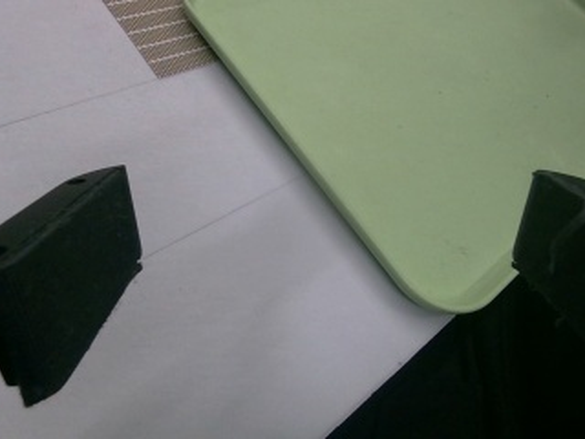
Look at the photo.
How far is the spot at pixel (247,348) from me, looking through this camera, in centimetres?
17.1 cm.
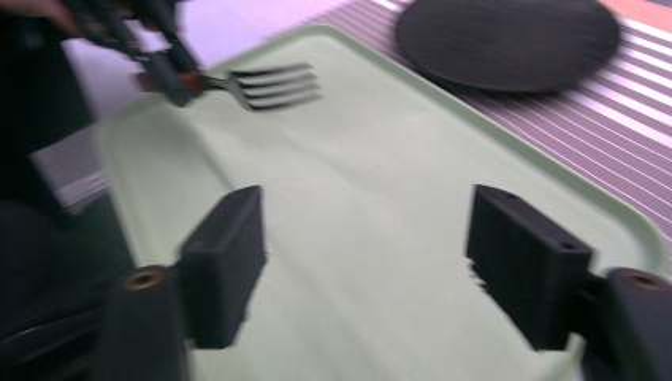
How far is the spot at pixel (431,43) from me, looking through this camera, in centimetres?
35.2 cm.
